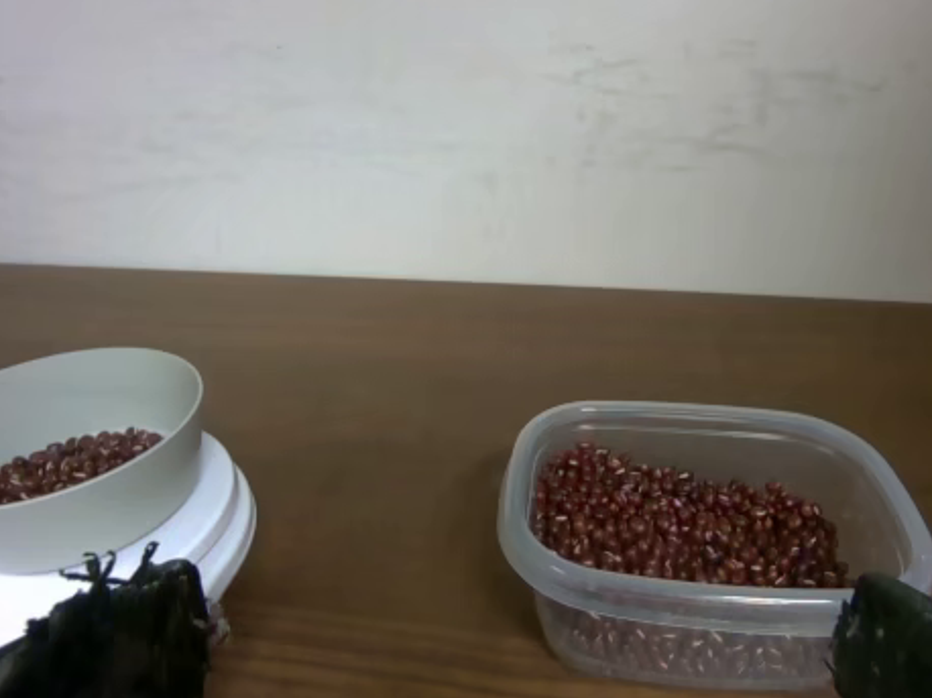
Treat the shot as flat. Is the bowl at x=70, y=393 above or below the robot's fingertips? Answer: above
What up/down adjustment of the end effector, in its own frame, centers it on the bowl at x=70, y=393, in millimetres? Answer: down 81
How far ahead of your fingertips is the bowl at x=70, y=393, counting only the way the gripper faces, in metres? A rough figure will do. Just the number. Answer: 0.22
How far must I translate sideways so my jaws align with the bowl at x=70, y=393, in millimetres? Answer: left 233
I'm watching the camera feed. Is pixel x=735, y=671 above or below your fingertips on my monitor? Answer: below
